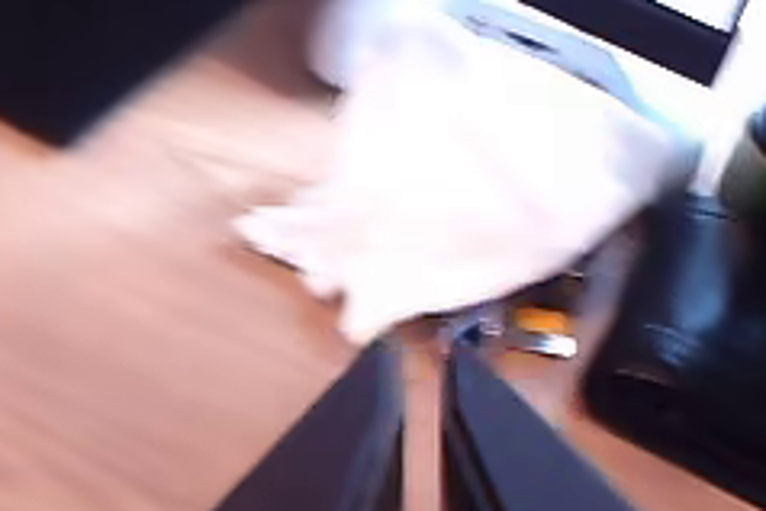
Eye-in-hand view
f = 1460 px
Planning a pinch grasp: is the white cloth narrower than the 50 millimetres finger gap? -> no
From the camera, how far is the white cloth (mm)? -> 475
